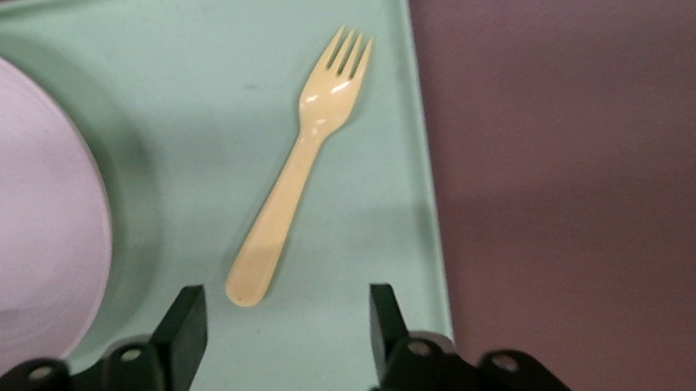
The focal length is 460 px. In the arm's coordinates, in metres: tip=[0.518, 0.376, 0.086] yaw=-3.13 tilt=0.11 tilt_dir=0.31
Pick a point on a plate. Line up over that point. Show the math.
Plate: pixel (22, 222)
Spot straight below the gripper: (311, 229)
Gap right in the image ≈ -0.159 m
Gap up in the image ≈ 0.002 m
Image right, in the arm's axes = (cos(yaw), sin(yaw)) = (cos(-3.13), sin(-3.13)) = (-1.000, -0.012)
Image up, in the arm's axes = (-sin(yaw), cos(yaw)) = (0.012, -1.000)
Move = gap right × image right + gap up × image up = -0.159 × (-1.000, -0.012) + 0.002 × (0.012, -1.000) = (0.159, 0.000) m
New position = tip + move = (0.518, 0.376) + (0.159, 0.000) = (0.677, 0.376) m
Distance to move = √(0.159² + 0.000²) = 0.159 m
Already lined up (within 0.02 m)? 0.159 ≥ 0.02, so no
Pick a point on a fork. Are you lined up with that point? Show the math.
Fork: pixel (331, 88)
Spot straight below the gripper: (311, 229)
Gap right in the image ≈ 0.012 m
Gap up in the image ≈ 0.074 m
Image right, in the arm's axes = (cos(yaw), sin(yaw)) = (cos(-3.13), sin(-3.13)) = (-1.000, -0.012)
Image up, in the arm's axes = (-sin(yaw), cos(yaw)) = (0.012, -1.000)
Move = gap right × image right + gap up × image up = 0.012 × (-1.000, -0.012) + 0.074 × (0.012, -1.000) = (-0.011, -0.074) m
New position = tip + move = (0.518, 0.376) + (-0.011, -0.074) = (0.507, 0.302) m
Distance to move = √((-0.011)² + (-0.074)²) = 0.075 m
Lined up (within 0.02 m)? 0.075 ≥ 0.02, so no
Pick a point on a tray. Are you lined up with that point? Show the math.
Tray: pixel (178, 67)
Spot straight below the gripper: (311, 229)
Gap right in the image ≈ -0.066 m
Gap up in the image ≈ 0.085 m
Image right, in the arm's axes = (cos(yaw), sin(yaw)) = (cos(-3.13), sin(-3.13)) = (-1.000, -0.012)
Image up, in the arm's axes = (-sin(yaw), cos(yaw)) = (0.012, -1.000)
Move = gap right × image right + gap up × image up = -0.066 × (-1.000, -0.012) + 0.085 × (0.012, -1.000) = (0.067, -0.084) m
New position = tip + move = (0.518, 0.376) + (0.067, -0.084) = (0.585, 0.292) m
Distance to move = √(0.067² + (-0.084)²) = 0.107 m
Lined up (within 0.02 m)? 0.107 ≥ 0.02, so no
